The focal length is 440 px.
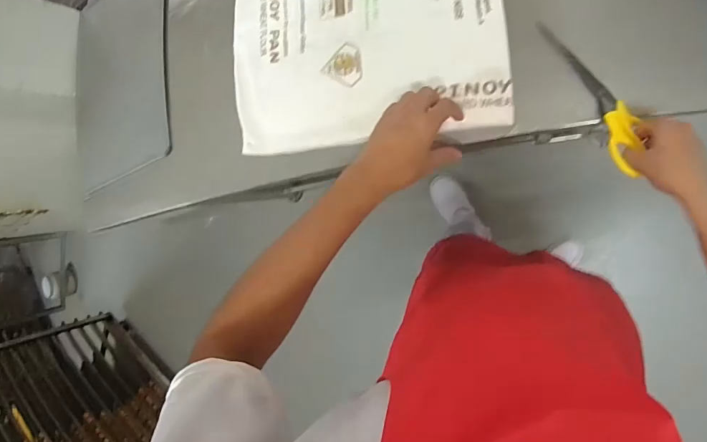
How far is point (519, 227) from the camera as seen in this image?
1.295 m

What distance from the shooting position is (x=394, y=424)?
24.1cm

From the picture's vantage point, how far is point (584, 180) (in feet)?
4.173

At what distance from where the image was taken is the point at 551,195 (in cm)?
127.0

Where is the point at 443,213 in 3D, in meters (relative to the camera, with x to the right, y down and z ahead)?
(0.300, -0.026, 1.450)

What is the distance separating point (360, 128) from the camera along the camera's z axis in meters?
0.598

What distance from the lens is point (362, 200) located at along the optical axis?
1.457 ft

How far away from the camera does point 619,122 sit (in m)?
0.434

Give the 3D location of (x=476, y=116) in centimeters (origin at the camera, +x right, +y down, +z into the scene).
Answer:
(14.8, -12.9, 51.6)

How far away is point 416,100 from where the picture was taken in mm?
486

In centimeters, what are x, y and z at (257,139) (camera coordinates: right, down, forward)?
(-15.1, -12.2, 66.3)

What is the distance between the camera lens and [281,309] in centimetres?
42.1
